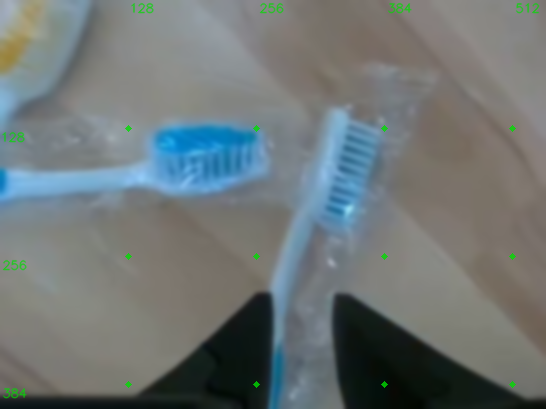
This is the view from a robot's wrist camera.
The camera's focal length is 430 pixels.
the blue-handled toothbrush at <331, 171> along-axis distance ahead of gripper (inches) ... 0.7
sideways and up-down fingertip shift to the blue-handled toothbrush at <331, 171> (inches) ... right 0.3; up 1.3
